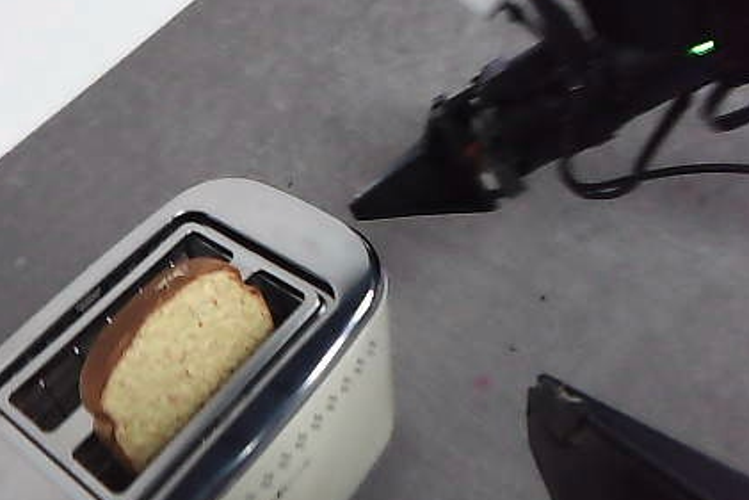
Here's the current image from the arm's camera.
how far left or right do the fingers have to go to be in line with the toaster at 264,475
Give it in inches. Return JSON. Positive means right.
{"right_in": 0.1}

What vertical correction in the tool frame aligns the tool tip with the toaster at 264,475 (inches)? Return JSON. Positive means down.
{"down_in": 6.9}

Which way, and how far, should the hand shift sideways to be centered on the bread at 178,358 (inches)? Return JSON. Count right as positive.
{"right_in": -1.5}

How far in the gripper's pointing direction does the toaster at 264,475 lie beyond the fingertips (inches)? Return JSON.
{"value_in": 8.6}

